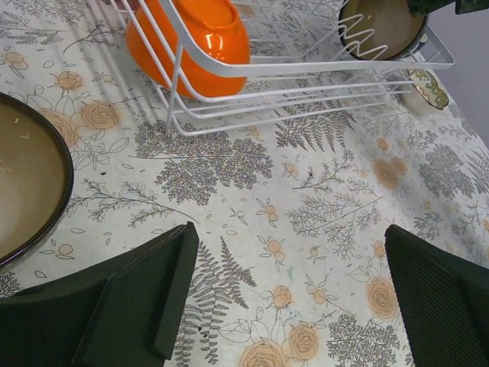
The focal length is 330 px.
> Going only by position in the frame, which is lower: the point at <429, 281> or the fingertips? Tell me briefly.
The point at <429, 281> is lower in the frame.
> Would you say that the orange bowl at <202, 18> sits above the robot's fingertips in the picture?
Yes.
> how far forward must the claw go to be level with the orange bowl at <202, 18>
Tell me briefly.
It's 19.9 cm.
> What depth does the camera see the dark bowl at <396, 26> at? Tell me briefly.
Around 41.3 cm.
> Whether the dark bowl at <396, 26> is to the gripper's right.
Yes.
